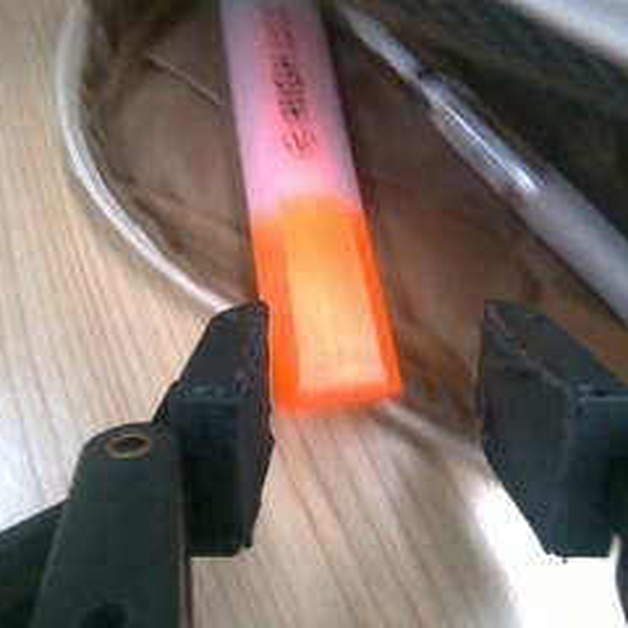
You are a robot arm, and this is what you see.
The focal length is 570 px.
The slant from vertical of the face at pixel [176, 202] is 79°.
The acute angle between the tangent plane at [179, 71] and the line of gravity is 78°.
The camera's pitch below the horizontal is 67°.
